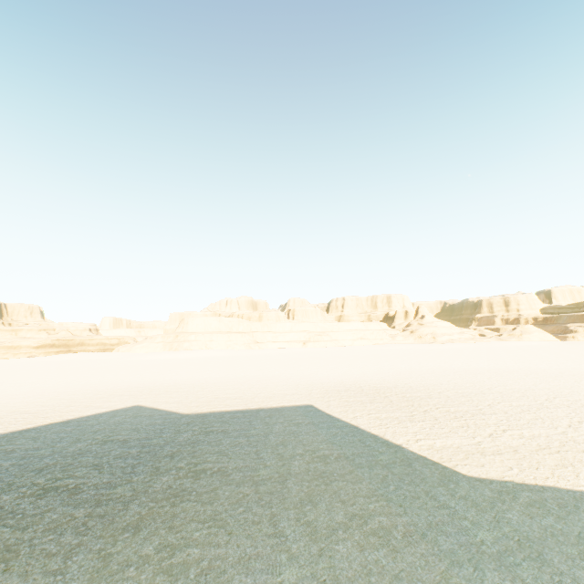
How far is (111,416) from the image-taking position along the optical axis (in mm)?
14883

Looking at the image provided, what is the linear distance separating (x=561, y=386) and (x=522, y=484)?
17359 mm

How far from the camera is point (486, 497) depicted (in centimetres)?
670

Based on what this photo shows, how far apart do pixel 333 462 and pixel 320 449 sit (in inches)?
42.0

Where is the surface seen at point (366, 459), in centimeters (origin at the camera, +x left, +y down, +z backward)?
(-227, 512, -893)

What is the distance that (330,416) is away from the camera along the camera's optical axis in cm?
1377

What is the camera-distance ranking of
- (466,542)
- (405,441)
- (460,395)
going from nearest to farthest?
(466,542) < (405,441) < (460,395)

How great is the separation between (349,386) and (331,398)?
14.2 ft

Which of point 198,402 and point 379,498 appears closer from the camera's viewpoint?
point 379,498

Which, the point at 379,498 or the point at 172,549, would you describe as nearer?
the point at 172,549

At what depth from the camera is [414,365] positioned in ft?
113

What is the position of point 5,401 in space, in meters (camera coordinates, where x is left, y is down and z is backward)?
(19.33, 7.37, -19.73)

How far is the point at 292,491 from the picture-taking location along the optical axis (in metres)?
7.21

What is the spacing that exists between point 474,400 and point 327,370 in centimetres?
1746

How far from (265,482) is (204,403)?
418 inches

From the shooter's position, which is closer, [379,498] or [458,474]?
[379,498]

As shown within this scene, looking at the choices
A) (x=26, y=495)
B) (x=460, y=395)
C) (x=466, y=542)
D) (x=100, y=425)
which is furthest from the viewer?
(x=460, y=395)

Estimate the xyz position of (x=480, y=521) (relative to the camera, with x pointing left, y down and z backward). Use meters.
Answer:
(-3.79, 4.61, -5.87)

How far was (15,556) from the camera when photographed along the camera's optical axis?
527 centimetres

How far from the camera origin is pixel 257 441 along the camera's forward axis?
10766 millimetres

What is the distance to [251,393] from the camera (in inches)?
783

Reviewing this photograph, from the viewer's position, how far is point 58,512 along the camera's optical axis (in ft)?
21.6

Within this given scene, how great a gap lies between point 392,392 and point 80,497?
54.5 ft
